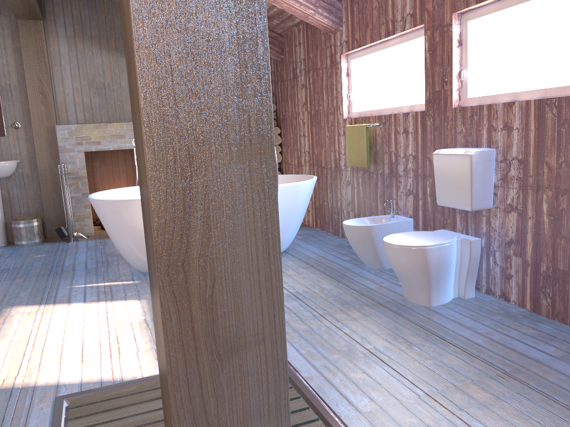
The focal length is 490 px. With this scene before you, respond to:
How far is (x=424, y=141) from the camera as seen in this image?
11.5 ft

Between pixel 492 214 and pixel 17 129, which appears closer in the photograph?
pixel 492 214

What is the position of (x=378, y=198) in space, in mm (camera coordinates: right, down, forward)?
(797, -125, 4193)

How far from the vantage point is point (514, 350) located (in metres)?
2.31

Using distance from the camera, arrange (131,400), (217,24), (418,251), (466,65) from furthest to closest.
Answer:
(466,65) > (418,251) > (131,400) > (217,24)

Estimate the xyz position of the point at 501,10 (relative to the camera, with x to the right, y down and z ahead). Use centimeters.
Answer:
(124, -116, 282)

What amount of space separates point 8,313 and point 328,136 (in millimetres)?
3188

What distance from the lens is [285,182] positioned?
16.1ft

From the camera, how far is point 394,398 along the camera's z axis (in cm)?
196

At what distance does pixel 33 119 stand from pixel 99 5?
153cm

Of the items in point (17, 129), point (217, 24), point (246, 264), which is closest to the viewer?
point (217, 24)

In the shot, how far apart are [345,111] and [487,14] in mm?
1842

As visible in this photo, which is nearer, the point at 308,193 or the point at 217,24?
the point at 217,24

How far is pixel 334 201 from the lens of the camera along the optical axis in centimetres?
501

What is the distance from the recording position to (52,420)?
194 centimetres

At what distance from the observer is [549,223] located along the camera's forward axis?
8.51 feet

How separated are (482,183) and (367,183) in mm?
1513

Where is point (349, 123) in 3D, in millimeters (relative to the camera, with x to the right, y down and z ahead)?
(595, -825, 4532)

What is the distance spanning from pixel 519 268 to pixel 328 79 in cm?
276

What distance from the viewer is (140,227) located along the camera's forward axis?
3.68 meters

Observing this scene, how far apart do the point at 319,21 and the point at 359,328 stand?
2.95 m

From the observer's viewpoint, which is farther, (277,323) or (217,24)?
(277,323)

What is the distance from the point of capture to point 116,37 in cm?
587
